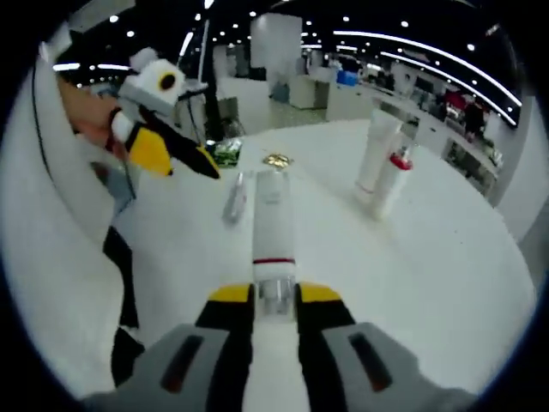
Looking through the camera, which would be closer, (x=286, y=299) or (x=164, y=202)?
(x=286, y=299)

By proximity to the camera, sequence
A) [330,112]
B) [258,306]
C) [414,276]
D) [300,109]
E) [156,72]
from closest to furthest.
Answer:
[258,306] < [156,72] < [414,276] < [330,112] < [300,109]

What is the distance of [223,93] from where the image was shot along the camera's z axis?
1.580 metres

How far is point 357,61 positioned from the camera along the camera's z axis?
3.429 meters

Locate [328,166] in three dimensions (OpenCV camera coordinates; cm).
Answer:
(13.7, -9.4, 43.7)

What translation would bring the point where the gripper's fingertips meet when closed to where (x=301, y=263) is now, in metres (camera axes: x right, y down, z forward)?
(0.027, 0.032, 0.122)

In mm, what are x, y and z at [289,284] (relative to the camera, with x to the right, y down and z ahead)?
(9, 49, 101)

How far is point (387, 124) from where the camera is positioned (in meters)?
0.231

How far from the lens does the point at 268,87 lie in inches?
68.36

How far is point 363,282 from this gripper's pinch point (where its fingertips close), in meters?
0.163

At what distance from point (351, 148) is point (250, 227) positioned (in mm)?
423

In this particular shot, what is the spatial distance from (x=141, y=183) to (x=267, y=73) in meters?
4.465

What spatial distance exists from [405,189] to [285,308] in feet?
1.501

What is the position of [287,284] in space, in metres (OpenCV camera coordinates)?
(0.008, 0.049, 0.101)

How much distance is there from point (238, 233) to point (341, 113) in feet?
9.601

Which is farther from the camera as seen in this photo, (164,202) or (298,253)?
(164,202)

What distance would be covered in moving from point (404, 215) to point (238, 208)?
34.6 cm

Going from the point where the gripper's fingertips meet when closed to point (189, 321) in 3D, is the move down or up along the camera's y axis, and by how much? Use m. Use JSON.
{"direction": "down", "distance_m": 0.100}

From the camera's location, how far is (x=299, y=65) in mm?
3008

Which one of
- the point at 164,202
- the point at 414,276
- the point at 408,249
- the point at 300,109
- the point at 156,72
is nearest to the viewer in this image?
the point at 156,72

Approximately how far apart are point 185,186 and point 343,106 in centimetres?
285.4

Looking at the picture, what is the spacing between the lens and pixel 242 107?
1.769 meters

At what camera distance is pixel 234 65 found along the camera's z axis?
384.3cm

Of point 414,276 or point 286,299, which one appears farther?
point 414,276

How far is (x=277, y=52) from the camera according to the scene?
3.181 metres

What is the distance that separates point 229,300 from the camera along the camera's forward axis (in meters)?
0.086

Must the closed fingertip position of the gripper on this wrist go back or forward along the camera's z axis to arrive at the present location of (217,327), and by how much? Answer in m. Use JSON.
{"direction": "back", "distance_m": 0.063}
